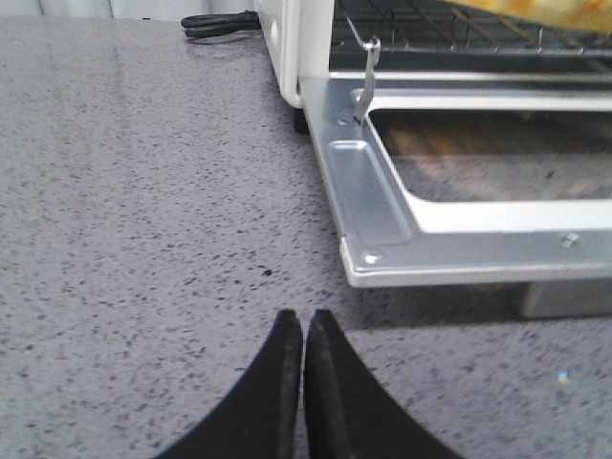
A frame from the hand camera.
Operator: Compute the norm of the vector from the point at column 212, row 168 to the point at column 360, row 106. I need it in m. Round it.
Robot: Close to 0.09 meters.
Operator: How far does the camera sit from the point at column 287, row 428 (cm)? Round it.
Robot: Roughly 7 centimeters from the viewpoint.
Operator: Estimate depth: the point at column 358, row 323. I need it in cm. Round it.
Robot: Somewhere near 18 centimeters.
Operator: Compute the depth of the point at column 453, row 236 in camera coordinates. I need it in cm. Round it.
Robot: Roughly 17 centimeters from the viewpoint.
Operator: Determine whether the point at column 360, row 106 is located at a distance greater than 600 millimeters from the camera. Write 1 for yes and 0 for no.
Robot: 0
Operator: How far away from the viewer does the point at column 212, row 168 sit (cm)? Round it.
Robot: That's 27 centimeters.
